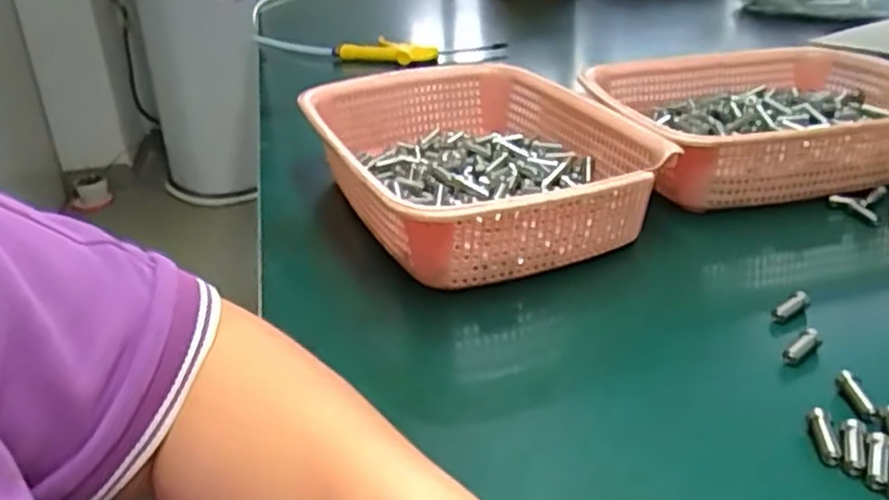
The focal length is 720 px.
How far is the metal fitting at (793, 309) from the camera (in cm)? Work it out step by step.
Edges: (773, 321), (807, 294)
True size ≈ 2.6 cm
Size in pixels = √((807 − 773)² + (321 − 294)²) = 43 px
Distance = focal length × true size ÷ size in pixels = 720 × 2.6 ÷ 43 = 43.5 cm
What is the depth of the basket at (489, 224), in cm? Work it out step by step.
Edges: (355, 210), (676, 148)
True size ≈ 26.0 cm
Size in pixels = √((676 − 355)² + (210 − 148)²) = 327 px
Distance = focal length × true size ÷ size in pixels = 720 × 26.0 ÷ 327 = 57.2 cm
